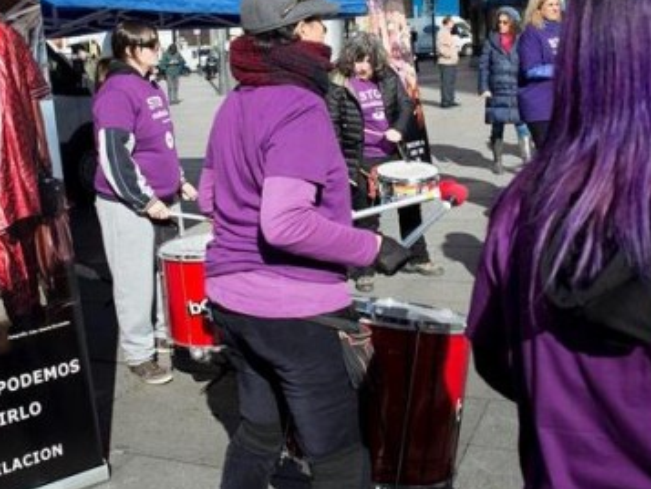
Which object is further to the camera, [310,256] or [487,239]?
[310,256]

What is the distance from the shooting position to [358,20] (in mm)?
9906

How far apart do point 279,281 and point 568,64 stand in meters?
1.40

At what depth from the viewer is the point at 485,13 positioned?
146ft

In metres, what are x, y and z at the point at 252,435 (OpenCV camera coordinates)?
(-0.21, 0.56, 2.87)

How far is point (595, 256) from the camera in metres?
1.32

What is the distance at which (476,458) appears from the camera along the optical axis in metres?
3.98

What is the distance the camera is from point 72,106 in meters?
11.7

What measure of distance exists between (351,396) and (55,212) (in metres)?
1.46

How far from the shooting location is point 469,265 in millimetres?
7114

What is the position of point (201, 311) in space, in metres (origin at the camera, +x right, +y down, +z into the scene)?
(-0.58, 0.31, 4.55)

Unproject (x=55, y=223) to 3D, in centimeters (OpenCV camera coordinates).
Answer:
(-100, -8, 362)

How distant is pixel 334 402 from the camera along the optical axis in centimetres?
272

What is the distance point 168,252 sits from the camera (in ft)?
15.3

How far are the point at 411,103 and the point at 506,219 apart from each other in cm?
592

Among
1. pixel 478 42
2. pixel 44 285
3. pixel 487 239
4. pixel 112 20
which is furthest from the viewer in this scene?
pixel 478 42

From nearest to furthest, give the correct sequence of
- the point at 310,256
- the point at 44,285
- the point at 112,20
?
the point at 310,256 → the point at 44,285 → the point at 112,20

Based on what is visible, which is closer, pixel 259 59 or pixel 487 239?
pixel 487 239

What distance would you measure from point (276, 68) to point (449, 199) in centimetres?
81

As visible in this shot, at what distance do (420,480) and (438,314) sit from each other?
20.1 inches

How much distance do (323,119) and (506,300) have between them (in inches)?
47.4

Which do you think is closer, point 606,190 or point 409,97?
point 606,190

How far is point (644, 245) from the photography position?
127cm
